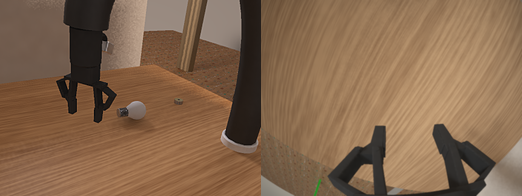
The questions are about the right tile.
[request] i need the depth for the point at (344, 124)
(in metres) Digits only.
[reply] 0.257
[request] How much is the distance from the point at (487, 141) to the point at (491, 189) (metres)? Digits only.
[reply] 0.262
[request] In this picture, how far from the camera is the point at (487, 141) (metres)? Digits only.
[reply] 0.303
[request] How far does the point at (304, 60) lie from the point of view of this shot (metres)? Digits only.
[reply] 0.198
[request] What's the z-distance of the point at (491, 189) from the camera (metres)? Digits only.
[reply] 0.331
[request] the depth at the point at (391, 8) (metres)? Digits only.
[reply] 0.171
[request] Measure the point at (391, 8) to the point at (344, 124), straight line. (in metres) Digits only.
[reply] 0.229
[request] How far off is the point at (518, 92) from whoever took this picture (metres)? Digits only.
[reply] 0.239
